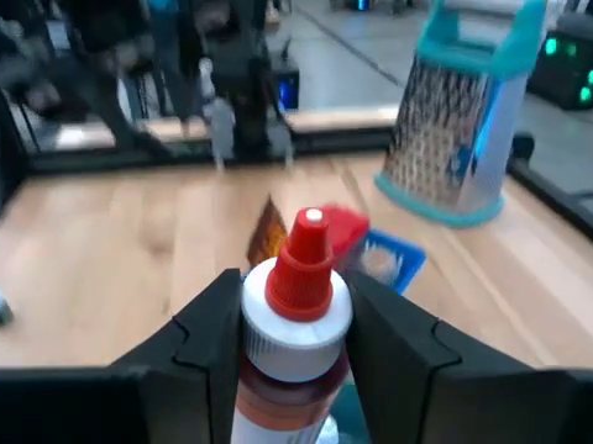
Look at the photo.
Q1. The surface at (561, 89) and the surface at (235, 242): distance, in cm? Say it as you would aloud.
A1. Three hundred fifty-three centimetres.

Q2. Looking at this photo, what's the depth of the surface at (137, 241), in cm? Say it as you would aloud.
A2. Forty-seven centimetres.

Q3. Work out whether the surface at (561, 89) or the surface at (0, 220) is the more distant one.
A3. The surface at (561, 89).

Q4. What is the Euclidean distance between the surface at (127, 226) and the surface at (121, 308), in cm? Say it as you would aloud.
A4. Fourteen centimetres.

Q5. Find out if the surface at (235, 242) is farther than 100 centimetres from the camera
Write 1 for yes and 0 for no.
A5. 0

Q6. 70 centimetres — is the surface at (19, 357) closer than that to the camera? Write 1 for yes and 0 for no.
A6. 1

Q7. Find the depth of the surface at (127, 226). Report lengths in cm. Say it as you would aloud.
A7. Forty-nine centimetres.

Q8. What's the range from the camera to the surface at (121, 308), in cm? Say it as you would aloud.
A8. Thirty-eight centimetres.

